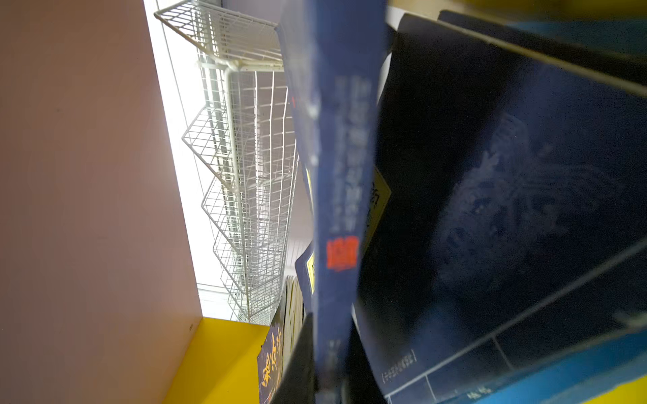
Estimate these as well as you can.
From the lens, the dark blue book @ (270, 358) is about 343 mm away.
